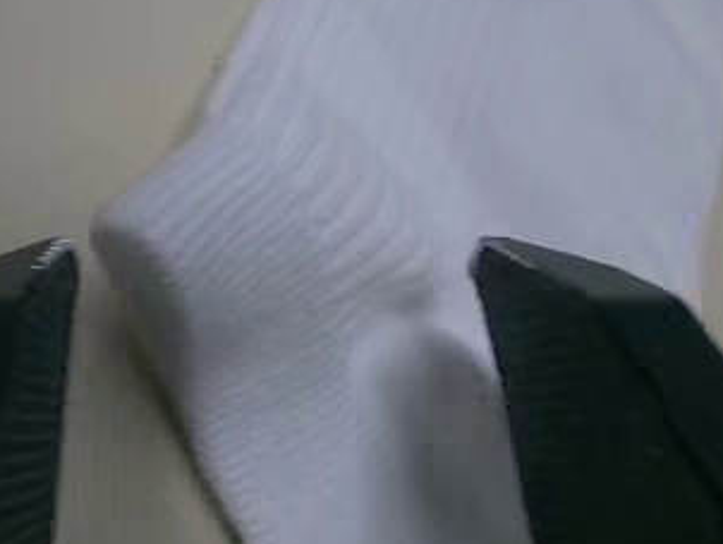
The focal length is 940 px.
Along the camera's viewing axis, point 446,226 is 12 cm out.
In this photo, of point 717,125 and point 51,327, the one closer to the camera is point 51,327.
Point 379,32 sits 12 cm from the camera.
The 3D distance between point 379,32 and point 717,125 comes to 6 cm.
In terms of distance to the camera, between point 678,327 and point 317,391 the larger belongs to point 317,391.
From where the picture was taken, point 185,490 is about 10 cm away.
